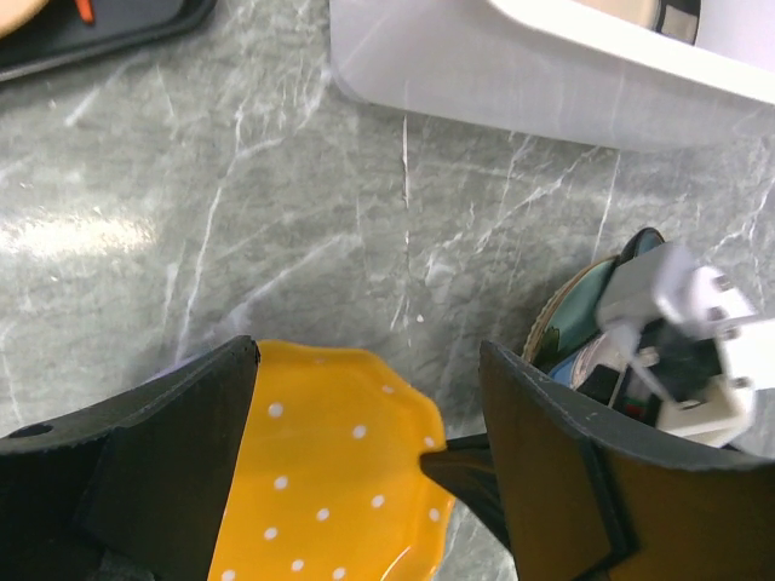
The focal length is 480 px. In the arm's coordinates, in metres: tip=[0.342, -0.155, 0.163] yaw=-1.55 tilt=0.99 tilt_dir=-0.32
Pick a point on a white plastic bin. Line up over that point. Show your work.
White plastic bin: at (558, 69)
Where the gripper would land: (264, 327)
Offset right in the image ≈ 0.099 m
Offset up in the image ≈ 0.120 m
Image right, in the arm's axes = (cos(yaw), sin(yaw)) = (cos(-1.55), sin(-1.55)) = (0.021, -1.000)
Image up, in the arm's axes = (-sin(yaw), cos(yaw)) = (1.000, 0.021)
Move = offset right × image right + offset up × image up = 0.099 × (0.021, -1.000) + 0.120 × (1.000, 0.021) = (0.122, -0.096) m
Goal = tip + move = (0.342, -0.155) + (0.122, -0.096) = (0.464, -0.251) m
Distance to move = √(0.122² + (-0.096)²) = 0.155 m
Lined up already (within 0.02 m)? 0.155 ≥ 0.02, so no
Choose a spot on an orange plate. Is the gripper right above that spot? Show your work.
Orange plate: at (332, 499)
Where the gripper would land: (264, 327)
Offset right in the image ≈ 0.031 m
Offset up in the image ≈ -0.094 m
Image right, in the arm's axes = (cos(yaw), sin(yaw)) = (cos(-1.55), sin(-1.55)) = (0.021, -1.000)
Image up, in the arm's axes = (-sin(yaw), cos(yaw)) = (1.000, 0.021)
Move = offset right × image right + offset up × image up = 0.031 × (0.021, -1.000) + (-0.094) × (1.000, 0.021) = (-0.093, -0.033) m
Goal = tip + move = (0.342, -0.155) + (-0.093, -0.033) = (0.249, -0.188) m
Distance to move = √((-0.093)² + (-0.033)²) = 0.099 m
Lined up (within 0.02 m)? 0.099 ≥ 0.02, so no
